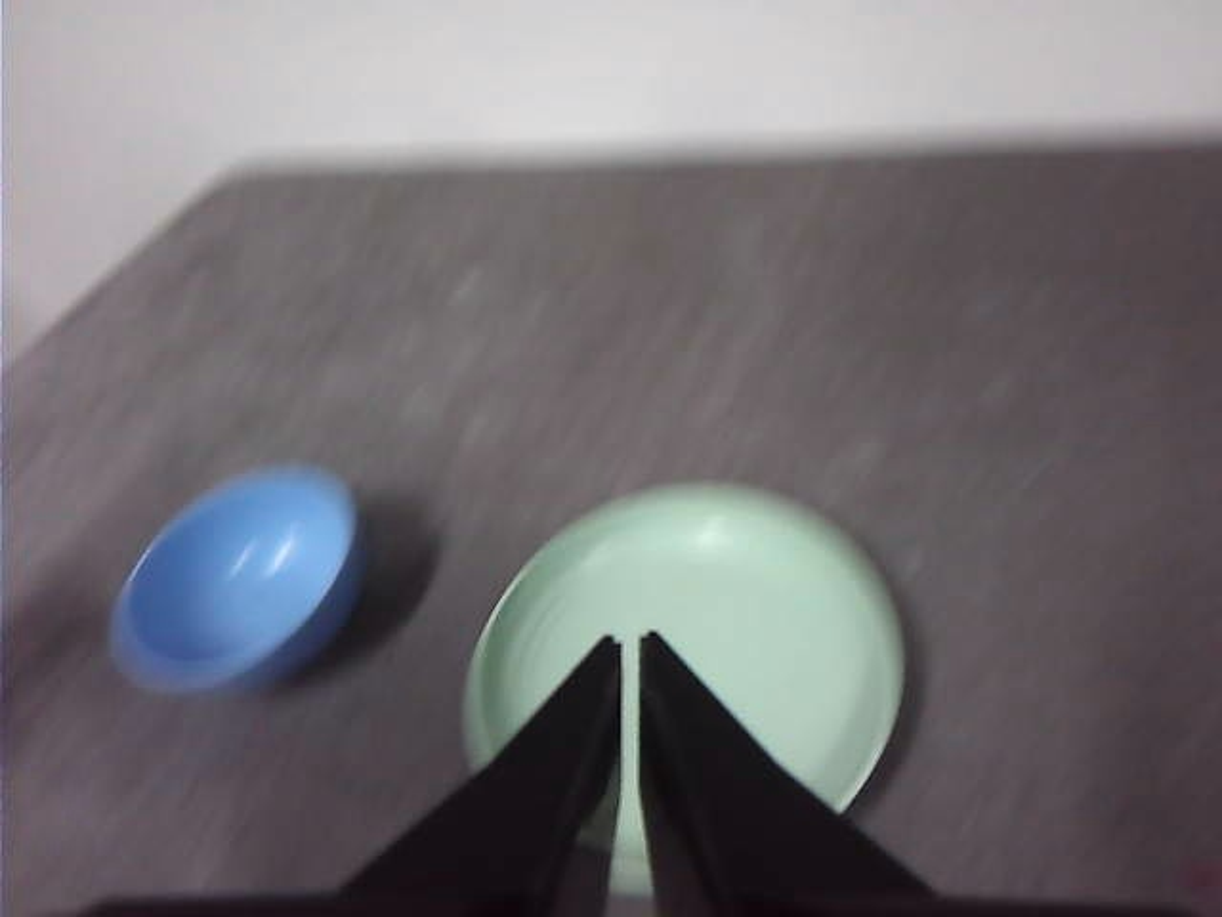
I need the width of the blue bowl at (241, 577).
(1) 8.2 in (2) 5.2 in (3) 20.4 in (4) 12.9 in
2
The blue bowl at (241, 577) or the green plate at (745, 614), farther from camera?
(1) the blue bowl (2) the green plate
1
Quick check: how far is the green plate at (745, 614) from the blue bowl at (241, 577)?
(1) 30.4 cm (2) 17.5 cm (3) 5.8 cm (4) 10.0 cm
1
